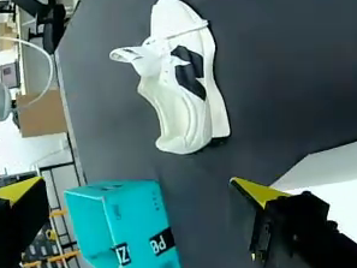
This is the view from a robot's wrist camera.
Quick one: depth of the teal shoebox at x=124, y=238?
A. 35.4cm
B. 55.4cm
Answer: B. 55.4cm
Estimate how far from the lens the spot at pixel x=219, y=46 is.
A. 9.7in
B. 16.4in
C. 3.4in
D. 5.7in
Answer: B. 16.4in
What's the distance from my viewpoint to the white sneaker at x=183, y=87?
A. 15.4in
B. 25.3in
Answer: A. 15.4in
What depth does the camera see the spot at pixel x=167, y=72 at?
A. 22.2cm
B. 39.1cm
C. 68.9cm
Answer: B. 39.1cm
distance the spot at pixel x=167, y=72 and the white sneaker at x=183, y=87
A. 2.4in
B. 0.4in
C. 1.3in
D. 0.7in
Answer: C. 1.3in
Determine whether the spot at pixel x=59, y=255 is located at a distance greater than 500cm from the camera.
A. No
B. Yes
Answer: A. No
